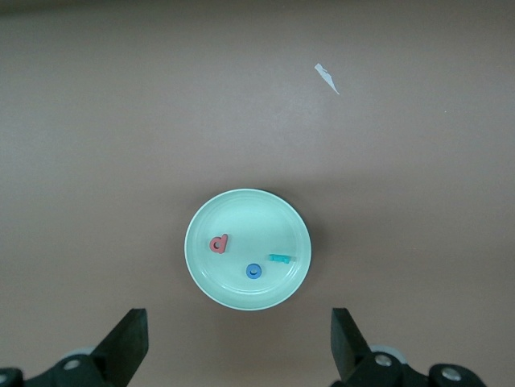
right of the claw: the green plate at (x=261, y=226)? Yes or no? Yes.
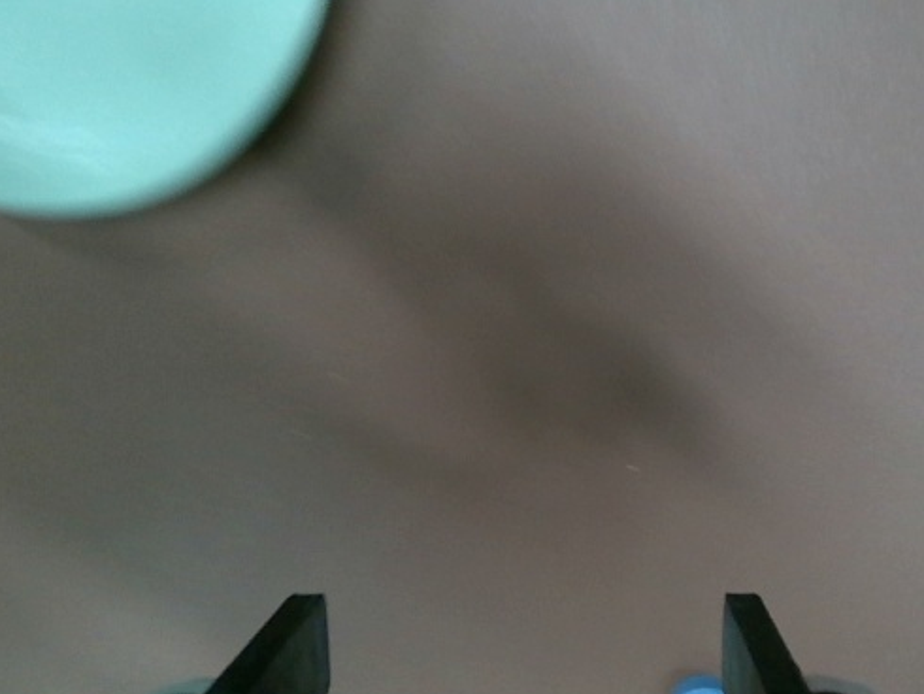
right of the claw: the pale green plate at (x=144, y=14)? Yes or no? No.
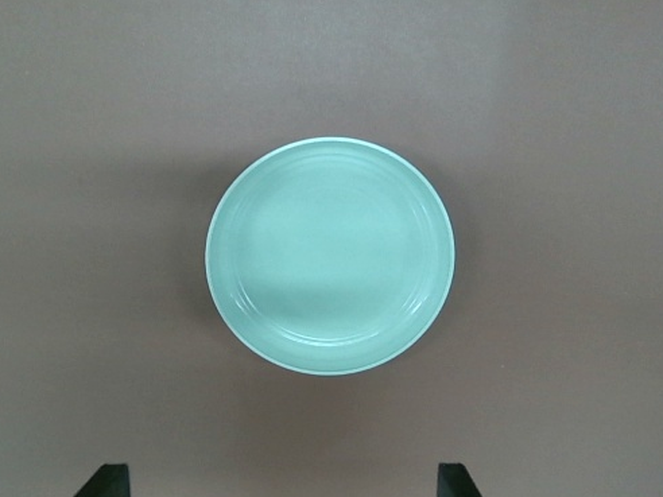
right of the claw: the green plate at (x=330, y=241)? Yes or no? Yes.
